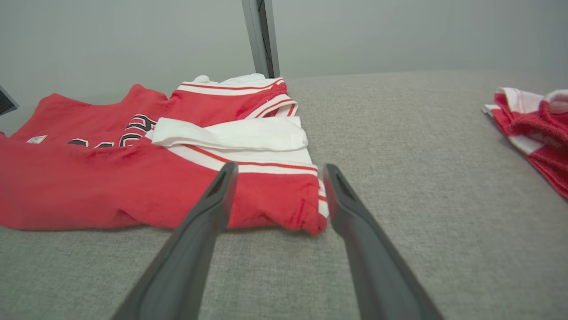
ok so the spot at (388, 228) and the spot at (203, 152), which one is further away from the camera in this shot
spot at (203, 152)
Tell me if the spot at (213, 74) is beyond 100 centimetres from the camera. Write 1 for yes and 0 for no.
0
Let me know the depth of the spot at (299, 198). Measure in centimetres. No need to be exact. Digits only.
13
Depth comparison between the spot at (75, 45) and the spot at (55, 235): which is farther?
spot at (75, 45)
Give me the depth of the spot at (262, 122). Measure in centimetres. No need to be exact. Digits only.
21
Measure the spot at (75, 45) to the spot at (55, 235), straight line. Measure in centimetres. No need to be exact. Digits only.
77
